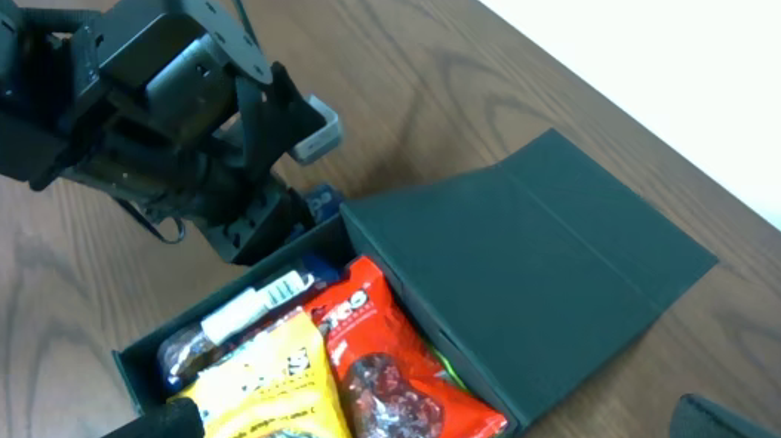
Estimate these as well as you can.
Prompt: Turn this picture through a half turn: is the box at [537, 264] then on the right or left of it?
Response: Left.

Prompt: With col = 1 - int(2 * x / width), which index would the box at [537, 264] get, column 0 or column 1?
Response: Column 0.

